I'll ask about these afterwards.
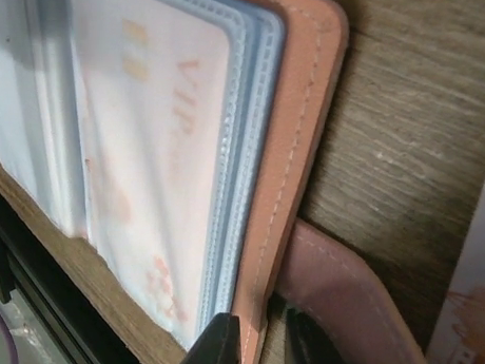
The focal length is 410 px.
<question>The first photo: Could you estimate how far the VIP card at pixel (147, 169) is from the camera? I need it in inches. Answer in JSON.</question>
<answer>{"estimate_in": 4.0}</answer>
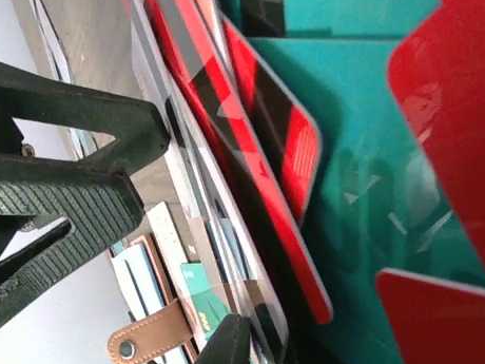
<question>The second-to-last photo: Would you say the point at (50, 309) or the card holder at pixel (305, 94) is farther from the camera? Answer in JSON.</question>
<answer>{"estimate": "point at (50, 309)"}</answer>
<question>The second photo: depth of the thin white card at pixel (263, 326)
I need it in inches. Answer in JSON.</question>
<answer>{"estimate_in": 3.5}</answer>
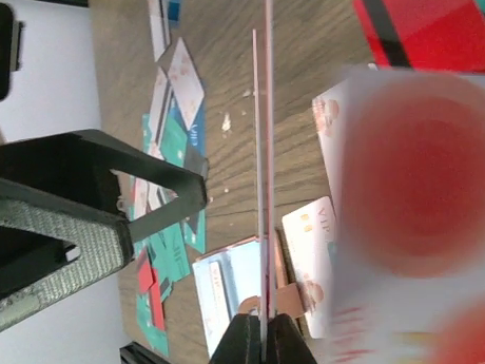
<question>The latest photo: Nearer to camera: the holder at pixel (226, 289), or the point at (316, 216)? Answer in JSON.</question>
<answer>{"estimate": "point at (316, 216)"}</answer>
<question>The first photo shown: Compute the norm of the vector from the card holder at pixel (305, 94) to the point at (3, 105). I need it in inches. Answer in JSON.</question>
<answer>{"estimate_in": 5.2}</answer>
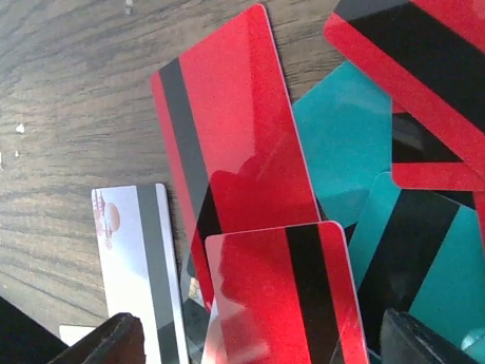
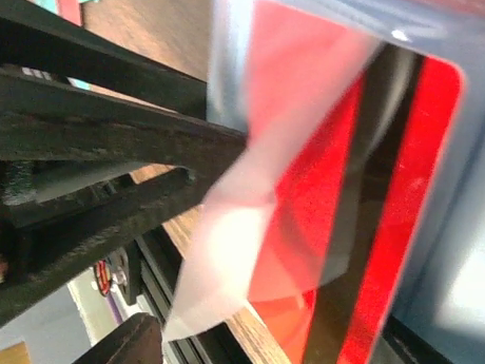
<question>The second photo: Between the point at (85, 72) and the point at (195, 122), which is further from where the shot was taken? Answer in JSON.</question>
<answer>{"estimate": "point at (85, 72)"}</answer>
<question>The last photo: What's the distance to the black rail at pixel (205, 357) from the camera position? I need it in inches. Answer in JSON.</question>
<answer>{"estimate_in": 8.8}</answer>
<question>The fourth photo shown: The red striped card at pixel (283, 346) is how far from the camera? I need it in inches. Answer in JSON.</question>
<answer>{"estimate_in": 4.3}</answer>
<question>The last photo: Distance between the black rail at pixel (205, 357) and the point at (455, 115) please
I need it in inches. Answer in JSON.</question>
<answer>{"estimate_in": 8.0}</answer>
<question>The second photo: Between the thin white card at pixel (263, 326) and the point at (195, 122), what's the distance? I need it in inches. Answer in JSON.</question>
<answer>{"estimate_in": 1.8}</answer>
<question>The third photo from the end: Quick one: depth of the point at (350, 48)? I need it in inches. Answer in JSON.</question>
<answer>{"estimate_in": 9.0}</answer>
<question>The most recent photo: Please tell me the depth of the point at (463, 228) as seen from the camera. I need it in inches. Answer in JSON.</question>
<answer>{"estimate_in": 2.7}</answer>
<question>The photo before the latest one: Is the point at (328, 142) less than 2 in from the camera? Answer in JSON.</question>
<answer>{"estimate": false}</answer>
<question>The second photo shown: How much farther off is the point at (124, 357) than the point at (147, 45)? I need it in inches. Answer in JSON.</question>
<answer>{"estimate_in": 3.8}</answer>
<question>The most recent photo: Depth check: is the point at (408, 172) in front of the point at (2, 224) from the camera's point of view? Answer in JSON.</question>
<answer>{"estimate": true}</answer>
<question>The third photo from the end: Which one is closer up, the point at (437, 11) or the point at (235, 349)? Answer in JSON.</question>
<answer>{"estimate": "point at (235, 349)"}</answer>
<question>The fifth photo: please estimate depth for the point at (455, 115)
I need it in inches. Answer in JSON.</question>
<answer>{"estimate_in": 2.3}</answer>
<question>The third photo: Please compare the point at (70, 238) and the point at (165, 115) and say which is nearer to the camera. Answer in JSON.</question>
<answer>{"estimate": "point at (70, 238)"}</answer>
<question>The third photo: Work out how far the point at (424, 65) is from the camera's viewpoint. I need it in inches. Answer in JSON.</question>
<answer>{"estimate_in": 7.4}</answer>
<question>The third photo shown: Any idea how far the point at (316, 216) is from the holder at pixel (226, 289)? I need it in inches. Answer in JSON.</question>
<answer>{"estimate_in": 5.4}</answer>
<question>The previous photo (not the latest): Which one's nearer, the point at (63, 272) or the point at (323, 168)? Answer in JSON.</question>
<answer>{"estimate": "point at (323, 168)"}</answer>
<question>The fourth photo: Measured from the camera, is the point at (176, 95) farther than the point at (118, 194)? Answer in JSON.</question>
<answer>{"estimate": false}</answer>
